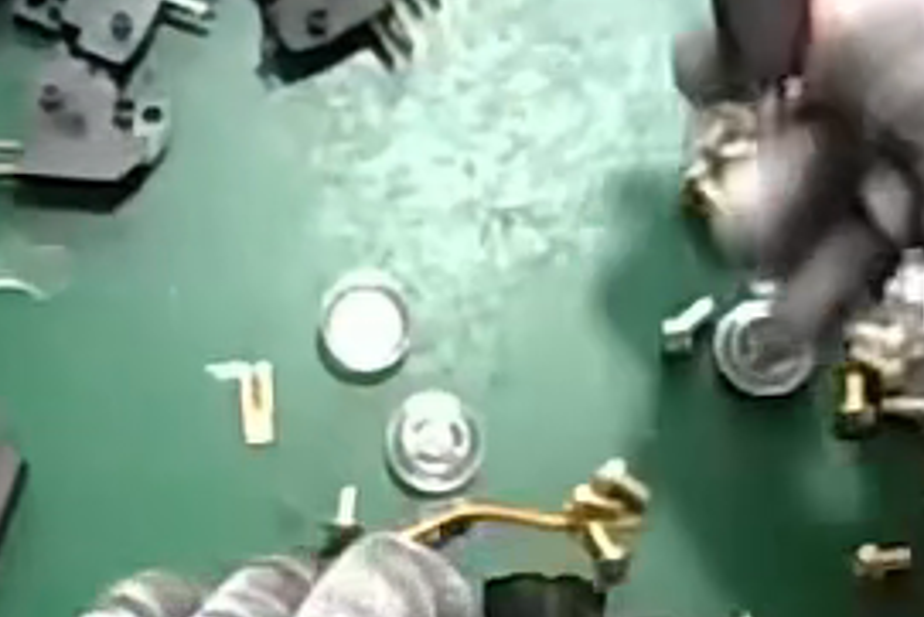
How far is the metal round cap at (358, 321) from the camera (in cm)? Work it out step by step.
Opposite edges: (364, 273), (364, 384)
Physical span ~ 2.2 cm
Span in the image = 384 - 273 = 111 px
Focal length ~ 1910 px
Depth = focal length * physical span / span in the image = 1910 * 2.2 / 111 = 37.9 cm
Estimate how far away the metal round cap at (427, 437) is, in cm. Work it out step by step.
Opposite edges: (433, 388), (433, 500)
Physical span ~ 2.1 cm
Span in the image = 500 - 388 = 112 px
Depth = focal length * physical span / span in the image = 1910 * 2.1 / 112 = 35.8 cm
